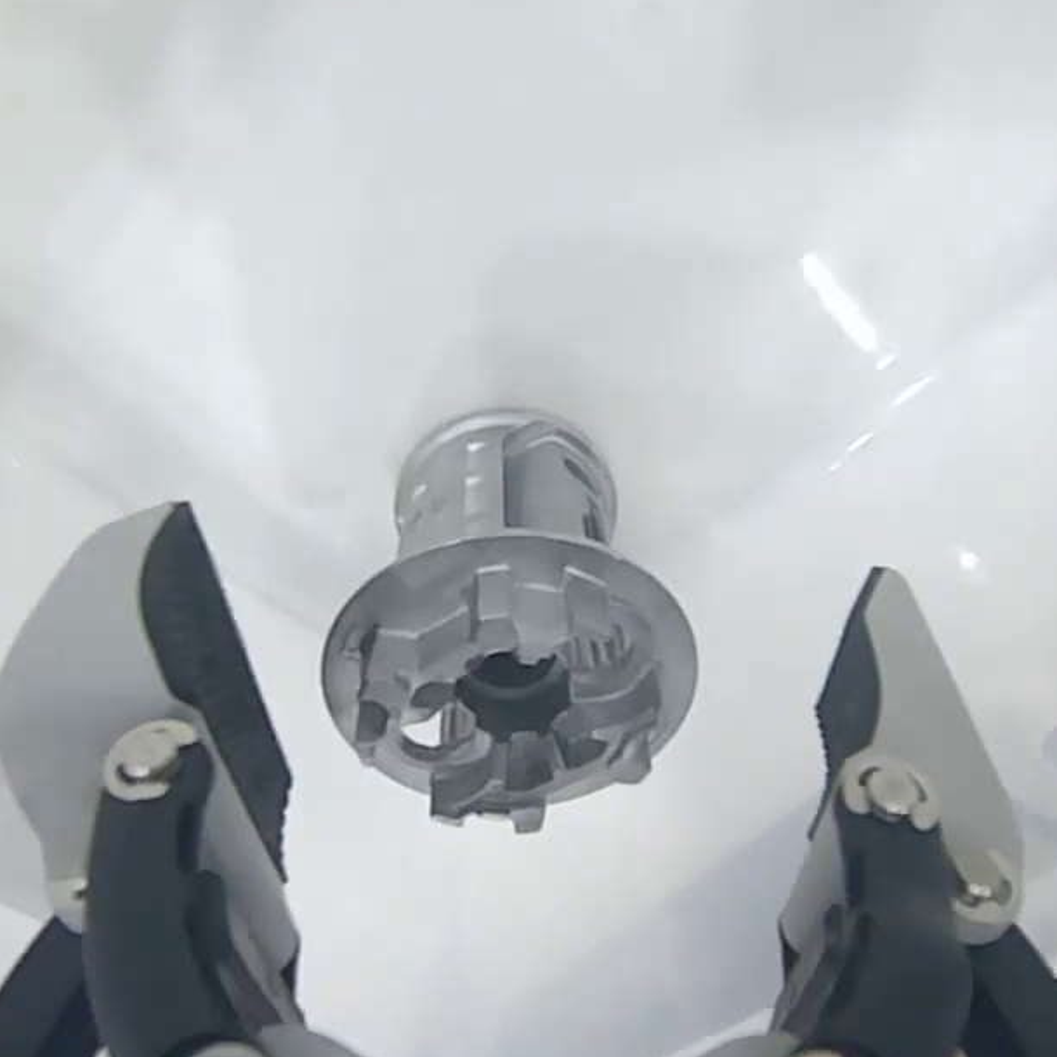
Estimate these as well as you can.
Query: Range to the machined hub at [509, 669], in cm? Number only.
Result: 11.0
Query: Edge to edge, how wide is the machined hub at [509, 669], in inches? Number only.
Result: 1.7
